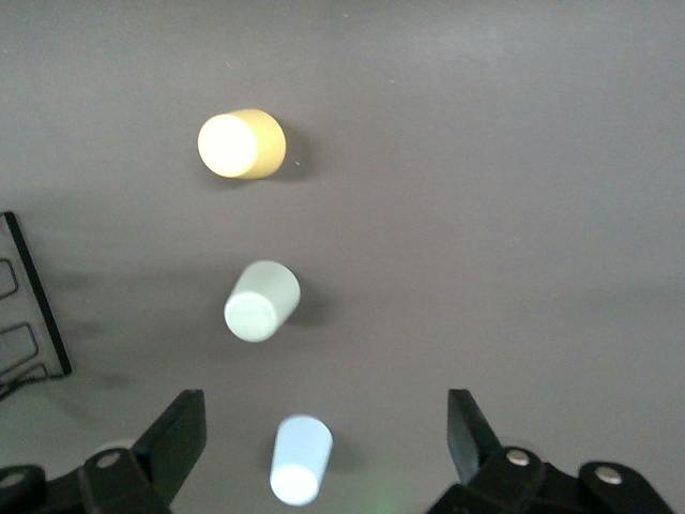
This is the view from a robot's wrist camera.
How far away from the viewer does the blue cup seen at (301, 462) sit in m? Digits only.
0.495
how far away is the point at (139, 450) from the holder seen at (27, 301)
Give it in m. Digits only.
0.546
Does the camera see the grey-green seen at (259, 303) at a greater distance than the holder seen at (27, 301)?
no
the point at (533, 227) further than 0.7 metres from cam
no
